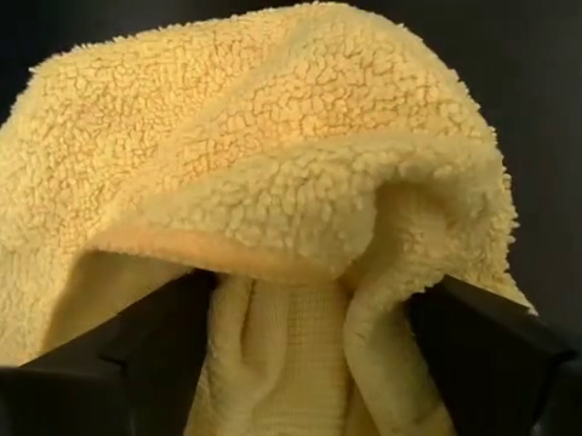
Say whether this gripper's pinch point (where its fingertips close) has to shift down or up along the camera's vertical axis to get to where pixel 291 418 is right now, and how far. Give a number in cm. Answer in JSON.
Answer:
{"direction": "down", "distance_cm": 2.8}

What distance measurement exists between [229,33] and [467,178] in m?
0.066

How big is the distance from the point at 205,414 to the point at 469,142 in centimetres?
8.5

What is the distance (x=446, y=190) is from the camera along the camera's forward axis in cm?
7.9

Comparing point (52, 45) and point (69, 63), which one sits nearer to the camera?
point (69, 63)

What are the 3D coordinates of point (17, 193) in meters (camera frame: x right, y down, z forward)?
(-0.065, -0.006, 0.090)

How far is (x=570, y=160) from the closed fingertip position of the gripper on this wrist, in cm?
8.1

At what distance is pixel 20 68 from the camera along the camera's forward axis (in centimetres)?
11.5

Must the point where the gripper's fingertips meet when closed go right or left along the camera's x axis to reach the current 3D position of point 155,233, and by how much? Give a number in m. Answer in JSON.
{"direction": "left", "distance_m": 0.031}

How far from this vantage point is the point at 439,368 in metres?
0.090

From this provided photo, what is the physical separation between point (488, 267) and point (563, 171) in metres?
0.043

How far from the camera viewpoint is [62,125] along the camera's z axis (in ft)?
0.302

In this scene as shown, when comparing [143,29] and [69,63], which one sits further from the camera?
[143,29]

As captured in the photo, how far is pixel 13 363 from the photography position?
0.286 ft

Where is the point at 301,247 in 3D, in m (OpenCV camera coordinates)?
(0.002, 0.006, 0.074)

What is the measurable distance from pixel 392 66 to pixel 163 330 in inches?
2.77

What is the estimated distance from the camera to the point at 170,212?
0.075 m

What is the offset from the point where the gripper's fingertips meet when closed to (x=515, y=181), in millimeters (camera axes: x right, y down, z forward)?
(57, -30, 1)

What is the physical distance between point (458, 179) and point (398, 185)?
1.1 centimetres

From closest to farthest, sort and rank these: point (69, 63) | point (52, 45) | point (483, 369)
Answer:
1. point (483, 369)
2. point (69, 63)
3. point (52, 45)

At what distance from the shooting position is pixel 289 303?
95 millimetres

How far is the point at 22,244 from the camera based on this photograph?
8.9 centimetres

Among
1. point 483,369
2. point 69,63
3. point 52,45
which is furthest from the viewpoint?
point 52,45

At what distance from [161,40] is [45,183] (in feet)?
0.150

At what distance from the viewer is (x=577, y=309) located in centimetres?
10.4

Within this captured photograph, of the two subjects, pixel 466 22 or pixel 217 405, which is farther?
pixel 466 22

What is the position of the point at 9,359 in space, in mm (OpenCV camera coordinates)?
(-66, 33, 88)
